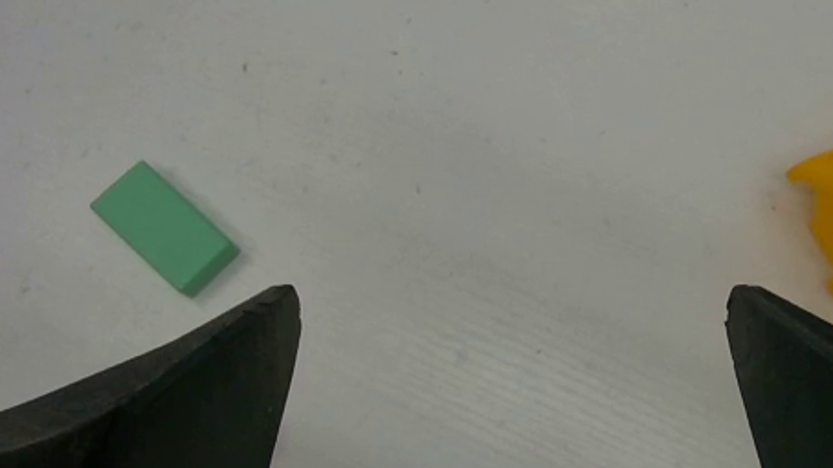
- To back the gripper away from the green block located at column 142, row 206 along the image's horizontal axis, should it move left or right?
= right
- Can you tell me whether moving the gripper 22cm forward would bring its fingertips beyond the green block located at column 142, row 206? Write 1 for yes and 0 for no.
= 1
